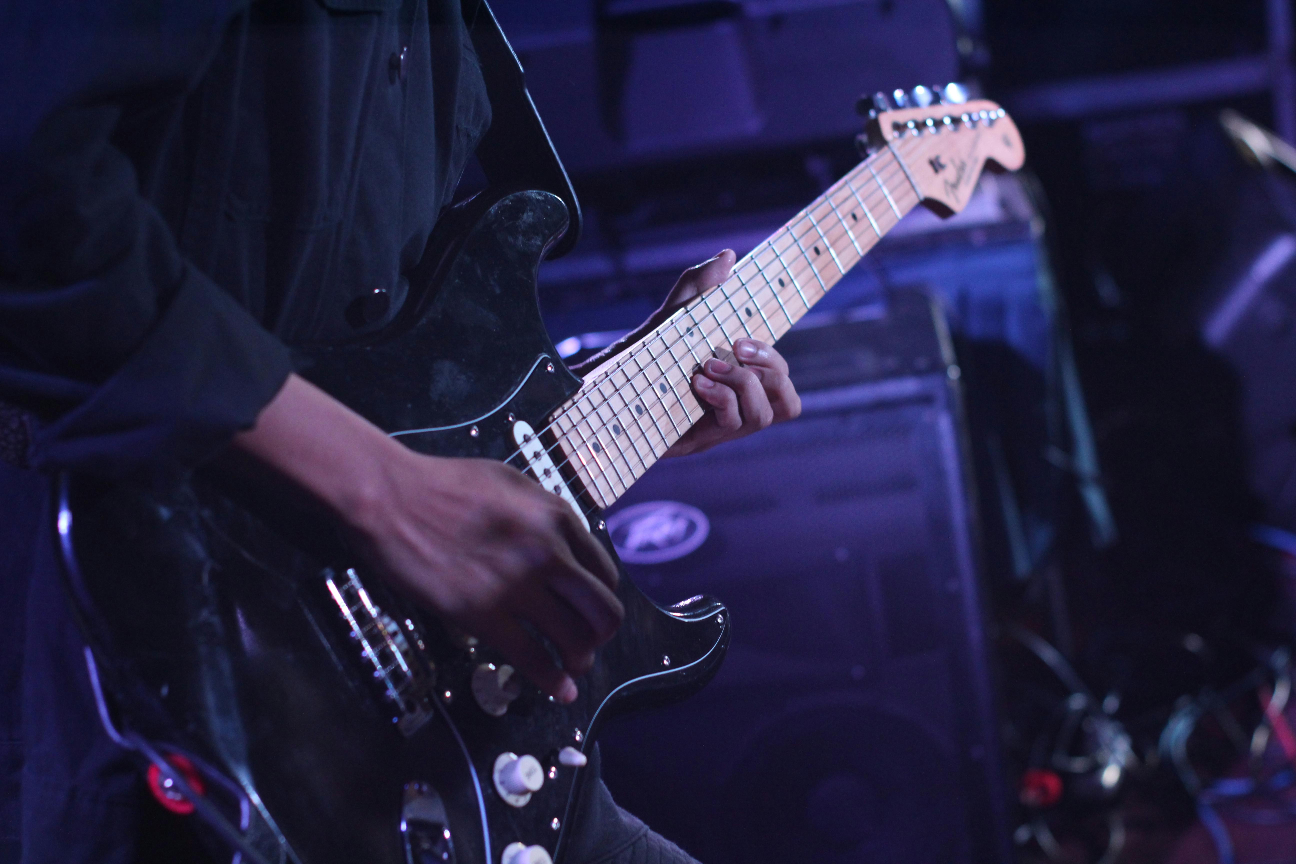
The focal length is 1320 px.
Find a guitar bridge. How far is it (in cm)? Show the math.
Pixel: (388, 653)
Opposite edges: (346, 570), (427, 720)
Size in the image = sqrt((427 - 346)^2 + (720 - 570)^2) = 170 px
Real size ≈ 7.5 cm
Depth = focal length * real size / size in the image = 1320 * 7.5 / 170 = 58.2 cm
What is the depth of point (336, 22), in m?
0.614
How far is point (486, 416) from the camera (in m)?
0.636
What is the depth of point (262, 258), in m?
0.603
